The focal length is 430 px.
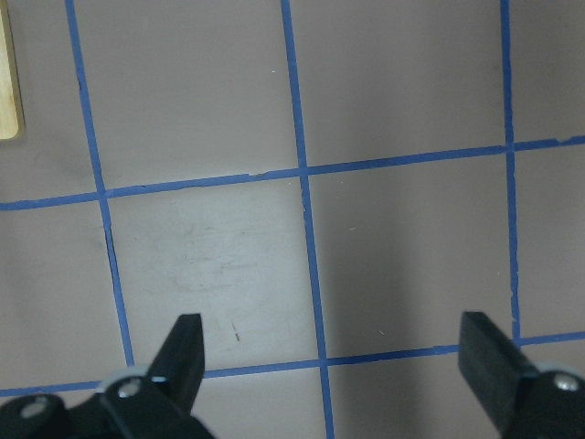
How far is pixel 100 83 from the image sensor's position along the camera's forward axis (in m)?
0.49

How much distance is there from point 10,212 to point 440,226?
0.51 metres

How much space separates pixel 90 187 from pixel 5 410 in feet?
1.50

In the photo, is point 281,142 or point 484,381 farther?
point 281,142

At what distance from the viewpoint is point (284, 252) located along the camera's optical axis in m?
0.52

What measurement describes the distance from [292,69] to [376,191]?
0.17 meters

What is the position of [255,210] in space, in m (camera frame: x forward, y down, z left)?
(0.508, -0.008, 0.053)

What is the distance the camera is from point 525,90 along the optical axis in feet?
1.59

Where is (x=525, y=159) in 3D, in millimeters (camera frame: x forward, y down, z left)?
(496, -68, -262)

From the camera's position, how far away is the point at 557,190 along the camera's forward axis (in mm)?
501

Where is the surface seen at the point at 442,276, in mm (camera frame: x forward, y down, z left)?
(517, 71, -173)

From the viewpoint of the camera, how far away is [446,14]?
1.554ft

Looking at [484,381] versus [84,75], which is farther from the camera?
[84,75]

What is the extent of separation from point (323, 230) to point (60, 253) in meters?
0.32

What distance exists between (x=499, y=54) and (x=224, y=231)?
0.38 m

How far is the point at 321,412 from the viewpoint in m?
0.55

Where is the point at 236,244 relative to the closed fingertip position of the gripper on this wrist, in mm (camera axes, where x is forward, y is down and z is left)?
(355, -6, 88)

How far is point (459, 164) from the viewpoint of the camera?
19.59 inches

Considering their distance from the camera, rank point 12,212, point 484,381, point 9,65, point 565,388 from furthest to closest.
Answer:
point 12,212
point 9,65
point 484,381
point 565,388

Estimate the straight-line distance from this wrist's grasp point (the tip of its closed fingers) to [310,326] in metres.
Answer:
0.38

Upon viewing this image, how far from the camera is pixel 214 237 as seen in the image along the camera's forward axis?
513 mm

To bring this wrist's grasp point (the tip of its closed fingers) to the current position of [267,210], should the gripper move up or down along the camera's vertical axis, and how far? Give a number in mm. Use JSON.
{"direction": "up", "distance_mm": 47}

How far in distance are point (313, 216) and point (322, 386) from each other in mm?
217

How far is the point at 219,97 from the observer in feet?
1.60

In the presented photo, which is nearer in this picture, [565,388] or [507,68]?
[565,388]

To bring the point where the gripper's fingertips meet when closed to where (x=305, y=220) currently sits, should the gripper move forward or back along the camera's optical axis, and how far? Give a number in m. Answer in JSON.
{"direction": "forward", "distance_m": 0.350}

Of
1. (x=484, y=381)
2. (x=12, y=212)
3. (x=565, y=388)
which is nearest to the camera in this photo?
(x=565, y=388)
